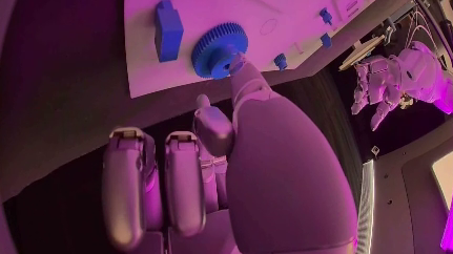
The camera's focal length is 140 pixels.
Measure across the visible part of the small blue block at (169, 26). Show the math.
Physical size: about 3.2 cm
Opposite edges: (169, 0), (169, 61)
Size in pixels = 61 - 0 = 61 px
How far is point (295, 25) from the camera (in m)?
0.172
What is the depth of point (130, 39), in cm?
7.6
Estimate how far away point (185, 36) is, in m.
0.104
